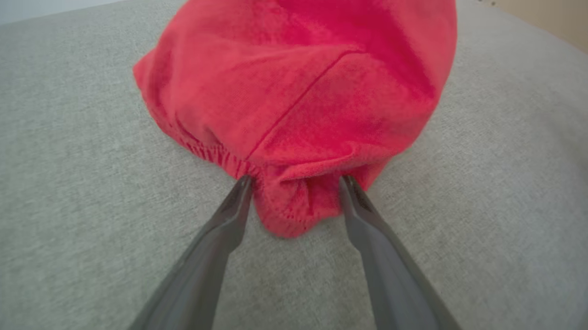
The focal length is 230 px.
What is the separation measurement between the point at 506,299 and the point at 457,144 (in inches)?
3.68

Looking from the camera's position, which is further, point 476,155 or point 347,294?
point 476,155

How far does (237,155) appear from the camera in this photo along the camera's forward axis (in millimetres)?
90

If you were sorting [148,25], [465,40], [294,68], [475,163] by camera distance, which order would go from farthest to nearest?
[465,40]
[148,25]
[475,163]
[294,68]

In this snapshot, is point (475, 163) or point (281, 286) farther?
point (475, 163)

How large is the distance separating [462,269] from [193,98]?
0.146 m

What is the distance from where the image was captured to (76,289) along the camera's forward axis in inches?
3.15

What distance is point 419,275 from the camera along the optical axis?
0.201 ft

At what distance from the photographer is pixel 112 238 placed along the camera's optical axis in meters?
0.090

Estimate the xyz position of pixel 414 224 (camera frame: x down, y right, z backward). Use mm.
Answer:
(25, 62, -115)

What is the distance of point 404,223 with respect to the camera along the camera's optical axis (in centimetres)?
11.4

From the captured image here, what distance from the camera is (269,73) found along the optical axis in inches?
3.33

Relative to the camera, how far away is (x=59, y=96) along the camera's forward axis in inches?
4.97

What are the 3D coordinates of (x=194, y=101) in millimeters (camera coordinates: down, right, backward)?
(-29, -40, -87)

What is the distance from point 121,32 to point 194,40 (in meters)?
0.142

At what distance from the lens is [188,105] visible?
0.289ft

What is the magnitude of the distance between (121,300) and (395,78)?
0.459ft

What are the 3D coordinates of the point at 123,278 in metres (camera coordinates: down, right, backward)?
(0.040, -0.067, -0.084)

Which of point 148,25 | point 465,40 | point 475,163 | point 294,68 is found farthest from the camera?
point 465,40

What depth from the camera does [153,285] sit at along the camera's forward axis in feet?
0.277

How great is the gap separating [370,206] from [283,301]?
0.170 feet

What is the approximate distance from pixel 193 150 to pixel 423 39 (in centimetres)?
11.4

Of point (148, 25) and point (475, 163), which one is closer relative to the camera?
point (475, 163)
